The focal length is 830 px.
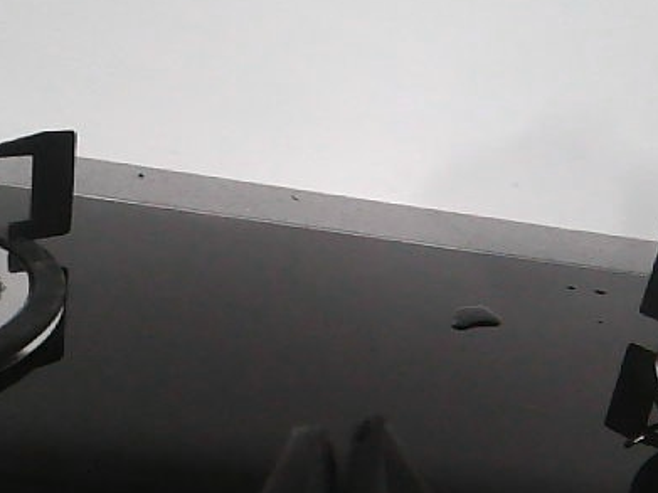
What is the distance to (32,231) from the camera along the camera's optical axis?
0.373 m

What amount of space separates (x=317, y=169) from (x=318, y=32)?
0.089m

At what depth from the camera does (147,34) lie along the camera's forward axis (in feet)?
1.725

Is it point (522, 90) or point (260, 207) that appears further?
point (522, 90)

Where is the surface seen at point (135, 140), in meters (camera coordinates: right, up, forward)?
(-0.127, 0.070, 0.548)

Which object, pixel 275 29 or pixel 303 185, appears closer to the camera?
pixel 275 29

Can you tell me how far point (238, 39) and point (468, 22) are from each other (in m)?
0.149

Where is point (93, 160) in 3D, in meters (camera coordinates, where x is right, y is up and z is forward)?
(-0.155, 0.056, 0.550)

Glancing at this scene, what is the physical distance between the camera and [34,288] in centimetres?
33.8

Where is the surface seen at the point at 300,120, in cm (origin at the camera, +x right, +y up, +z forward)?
(-1.9, 8.4, 55.1)

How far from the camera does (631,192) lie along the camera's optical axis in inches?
22.87

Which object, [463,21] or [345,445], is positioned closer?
[345,445]

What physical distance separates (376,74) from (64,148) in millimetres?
241

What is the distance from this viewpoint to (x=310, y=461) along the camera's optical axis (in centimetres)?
9.9

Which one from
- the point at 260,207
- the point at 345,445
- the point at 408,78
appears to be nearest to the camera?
the point at 345,445

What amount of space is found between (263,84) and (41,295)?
252 mm

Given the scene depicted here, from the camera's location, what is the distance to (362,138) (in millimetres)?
558

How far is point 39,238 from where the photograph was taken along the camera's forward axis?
376 mm

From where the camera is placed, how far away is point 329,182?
56.6 centimetres

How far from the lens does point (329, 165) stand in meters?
0.562

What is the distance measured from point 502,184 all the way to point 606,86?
93 millimetres

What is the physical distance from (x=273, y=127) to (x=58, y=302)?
9.77 inches

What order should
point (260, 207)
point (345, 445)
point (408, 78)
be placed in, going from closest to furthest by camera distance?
point (345, 445) → point (260, 207) → point (408, 78)
